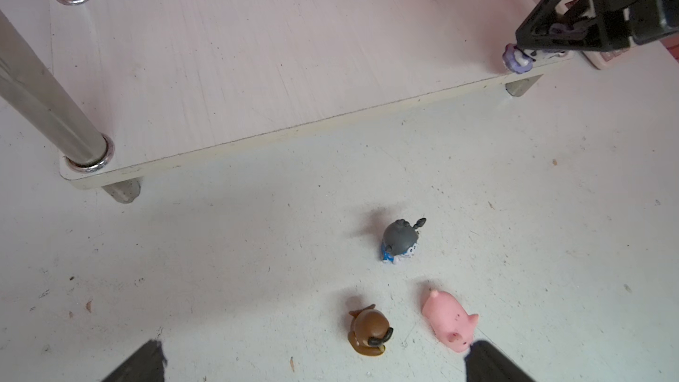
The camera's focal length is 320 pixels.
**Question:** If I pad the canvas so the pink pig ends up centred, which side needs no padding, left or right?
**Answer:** left

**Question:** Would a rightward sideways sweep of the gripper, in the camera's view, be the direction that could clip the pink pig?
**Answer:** yes

